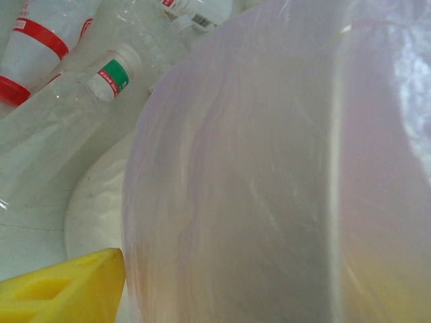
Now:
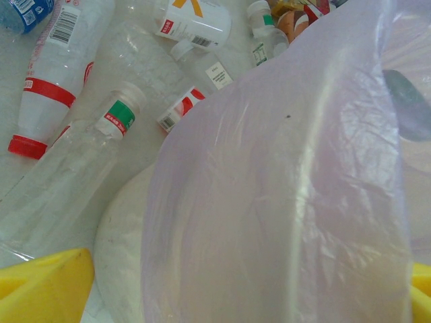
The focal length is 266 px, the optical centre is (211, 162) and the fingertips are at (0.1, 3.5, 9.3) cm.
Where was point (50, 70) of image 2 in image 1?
[47, 15]
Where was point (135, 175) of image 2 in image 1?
[121, 139]
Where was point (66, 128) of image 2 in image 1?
[56, 76]
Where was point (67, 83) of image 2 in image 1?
[63, 33]
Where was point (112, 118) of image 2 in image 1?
[106, 75]
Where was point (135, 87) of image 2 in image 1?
[132, 50]
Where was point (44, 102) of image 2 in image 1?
[36, 47]
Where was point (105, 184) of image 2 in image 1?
[90, 143]
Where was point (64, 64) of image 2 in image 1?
[63, 13]
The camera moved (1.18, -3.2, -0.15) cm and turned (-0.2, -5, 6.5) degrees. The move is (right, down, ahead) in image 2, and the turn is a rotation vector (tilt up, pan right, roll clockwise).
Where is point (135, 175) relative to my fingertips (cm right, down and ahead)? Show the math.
Match in image 1: (121, 139)
Lens distortion: small
With the camera's turn undone = (121, 139) rotated by (0.2, 5, -6.5) degrees = (144, 147)
Shift in y = 147 - 175 = -28 px
Pixels from centre = 147 - 162 = -15 px
Depth = (focal length × move down - pixels from centre × move ahead) / shift = (266 × (-3.2) - (-15) × (-0.15)) / (-28) = (-851.2 - 2.25) / (-28) = -853.45 / (-28) = 30.5 cm
Right of the camera = (x - centre x) × depth / focal length = (135 - 211) × 30.5 / 266 = -8.7 cm
Down from the camera = (y - centre y) × depth / focal length = (175 - 162) × 30.5 / 266 = 1.5 cm
From the fingertips = (right, down, depth) - fingertips = (-8.7, 1.5, 30.5) - (0.1, 3.5, 9.3) = (-8.8, -2.0, 21.2) cm
Between the fingers? no
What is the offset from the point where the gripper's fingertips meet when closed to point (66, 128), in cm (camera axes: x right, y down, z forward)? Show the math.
Match in image 1: (56, 76)
Lens distortion: small
With the camera's turn undone = (56, 76) rotated by (0.2, 5, -6.5) degrees = (77, 95)
Shift in y = 95 - 128 = -33 px
Pixels from centre = 95 - 162 = -67 px
Depth = (focal length × move down - pixels from centre × move ahead) / shift = (266 × (-3.2) - (-67) × (-0.15)) / (-33) = (-851.2 - 10.05) / (-33) = -861.25 / (-33) = 26.1 cm
Right of the camera ≈ -14.4 cm
Down from the camera ≈ -3.4 cm
From the fingertips = (right, down, depth) - fingertips = (-14.4, -3.4, 26.1) - (0.1, 3.5, 9.3) = (-14.5, -6.9, 16.8) cm
Between the fingers? no
